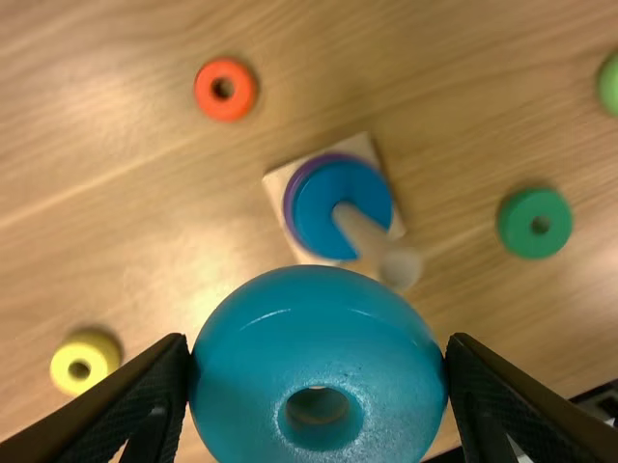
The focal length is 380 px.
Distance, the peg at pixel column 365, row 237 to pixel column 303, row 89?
Around 0.159 m, point to point.
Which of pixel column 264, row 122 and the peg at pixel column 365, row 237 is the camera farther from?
Pixel column 264, row 122 is the more distant one.
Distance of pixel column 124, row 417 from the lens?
It's about 0.061 m away.
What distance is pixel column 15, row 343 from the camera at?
Approximately 0.304 m.
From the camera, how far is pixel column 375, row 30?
Close to 0.282 m.
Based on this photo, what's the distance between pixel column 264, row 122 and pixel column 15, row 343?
Looks like 0.270 m.
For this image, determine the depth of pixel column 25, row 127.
Roughly 0.277 m from the viewpoint.
